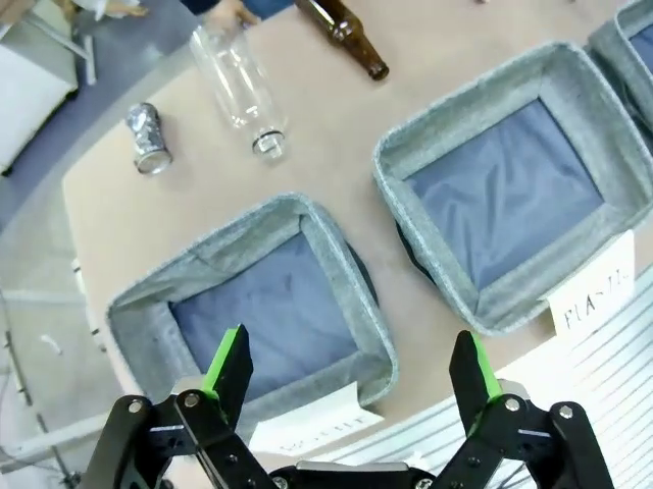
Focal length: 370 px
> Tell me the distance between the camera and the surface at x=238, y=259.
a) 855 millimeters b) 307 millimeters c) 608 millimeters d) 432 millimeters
d) 432 millimeters
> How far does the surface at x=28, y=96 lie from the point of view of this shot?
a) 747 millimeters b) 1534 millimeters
b) 1534 millimeters
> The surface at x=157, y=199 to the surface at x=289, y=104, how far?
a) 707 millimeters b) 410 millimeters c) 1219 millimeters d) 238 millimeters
d) 238 millimeters
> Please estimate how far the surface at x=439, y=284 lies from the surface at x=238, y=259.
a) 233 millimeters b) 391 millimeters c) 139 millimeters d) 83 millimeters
a) 233 millimeters
